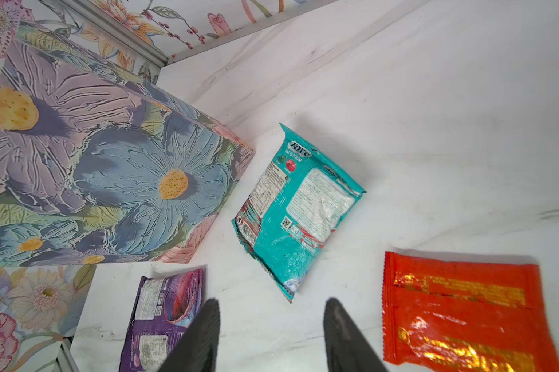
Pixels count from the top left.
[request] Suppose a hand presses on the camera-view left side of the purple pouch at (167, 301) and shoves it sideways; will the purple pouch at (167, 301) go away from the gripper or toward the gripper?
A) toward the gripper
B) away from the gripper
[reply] A
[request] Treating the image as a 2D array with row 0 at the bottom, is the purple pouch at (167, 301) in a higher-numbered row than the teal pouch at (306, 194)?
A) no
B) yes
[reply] A
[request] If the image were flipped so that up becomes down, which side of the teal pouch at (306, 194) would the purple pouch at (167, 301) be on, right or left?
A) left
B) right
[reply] A
